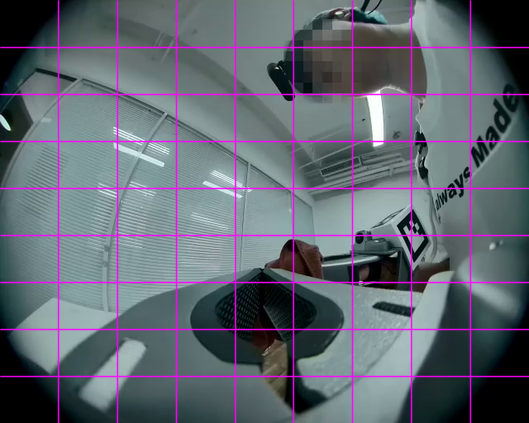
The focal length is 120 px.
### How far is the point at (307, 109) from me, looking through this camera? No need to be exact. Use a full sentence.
The point at (307, 109) is at a depth of 177 cm.

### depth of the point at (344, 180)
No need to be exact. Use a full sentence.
The distance from the camera to the point at (344, 180) is 266 cm.

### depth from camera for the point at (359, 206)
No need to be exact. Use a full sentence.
Judging by eye, the point at (359, 206) is 277 cm from the camera.

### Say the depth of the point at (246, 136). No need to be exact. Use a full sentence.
The photo places the point at (246, 136) at a depth of 166 cm.

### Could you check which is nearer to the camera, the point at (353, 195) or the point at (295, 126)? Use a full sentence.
For the point at (353, 195) versus the point at (295, 126), closer to the camera is the point at (295, 126).

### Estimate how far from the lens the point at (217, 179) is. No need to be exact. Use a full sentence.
The camera sees the point at (217, 179) at a depth of 120 cm.

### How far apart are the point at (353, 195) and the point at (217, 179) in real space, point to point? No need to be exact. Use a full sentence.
The 3D distance between the point at (353, 195) and the point at (217, 179) comes to 332 cm.

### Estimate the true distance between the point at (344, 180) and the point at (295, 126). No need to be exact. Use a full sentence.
Measured point to point, the point at (344, 180) and the point at (295, 126) are 170 cm apart.

